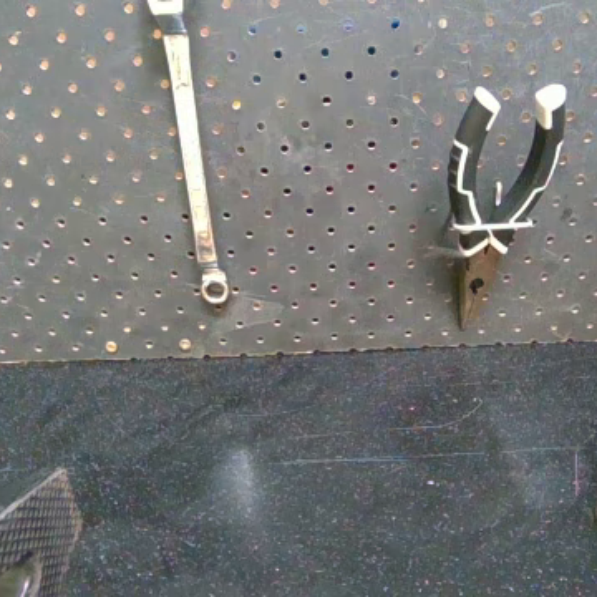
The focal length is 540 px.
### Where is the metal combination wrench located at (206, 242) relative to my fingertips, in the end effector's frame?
left by 0.089m, down by 0.045m, forward by 0.244m

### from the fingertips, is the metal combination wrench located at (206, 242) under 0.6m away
yes

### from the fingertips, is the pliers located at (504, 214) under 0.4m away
yes

